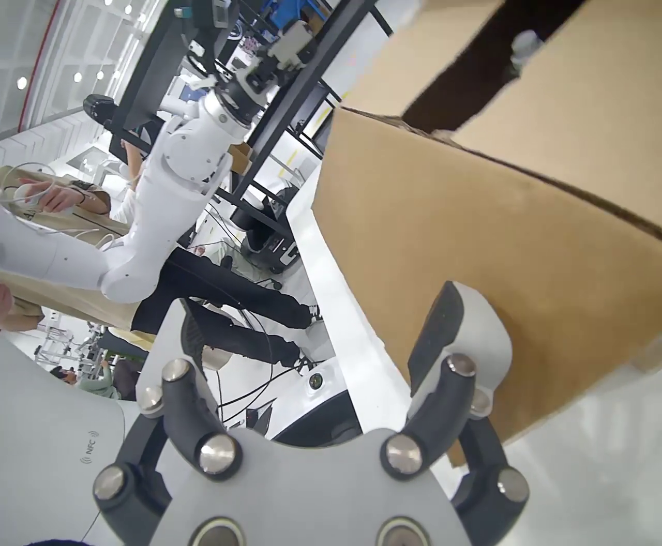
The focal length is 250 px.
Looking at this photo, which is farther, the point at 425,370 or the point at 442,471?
the point at 442,471

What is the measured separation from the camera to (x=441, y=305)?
9.3 centimetres

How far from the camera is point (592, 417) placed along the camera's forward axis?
0.160 m

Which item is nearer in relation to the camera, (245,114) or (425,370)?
(425,370)

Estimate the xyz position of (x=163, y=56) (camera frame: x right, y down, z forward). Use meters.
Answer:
(-0.409, -0.547, 0.565)

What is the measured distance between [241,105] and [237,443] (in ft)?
1.333

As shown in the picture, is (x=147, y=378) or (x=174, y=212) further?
(x=174, y=212)

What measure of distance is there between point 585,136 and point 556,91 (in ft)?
0.104

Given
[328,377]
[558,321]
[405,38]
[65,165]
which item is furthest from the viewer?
[65,165]

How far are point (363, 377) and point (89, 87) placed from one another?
6187 mm

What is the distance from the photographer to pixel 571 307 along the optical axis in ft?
0.243

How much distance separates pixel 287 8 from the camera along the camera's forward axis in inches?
83.37

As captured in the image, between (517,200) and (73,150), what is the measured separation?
6.092m

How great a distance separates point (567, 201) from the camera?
73 mm

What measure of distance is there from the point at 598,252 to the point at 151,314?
0.991m

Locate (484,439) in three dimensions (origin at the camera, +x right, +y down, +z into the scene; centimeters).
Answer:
(4.7, 4.9, 7.3)

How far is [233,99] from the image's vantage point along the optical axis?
33.1cm

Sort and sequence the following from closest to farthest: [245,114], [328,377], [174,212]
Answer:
1. [245,114]
2. [174,212]
3. [328,377]

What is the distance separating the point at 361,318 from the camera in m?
0.357

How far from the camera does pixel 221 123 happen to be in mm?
352

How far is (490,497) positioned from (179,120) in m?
0.502

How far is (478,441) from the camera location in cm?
7.3

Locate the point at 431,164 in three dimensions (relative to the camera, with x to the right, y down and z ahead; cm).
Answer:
(5.5, -5.8, 12.8)
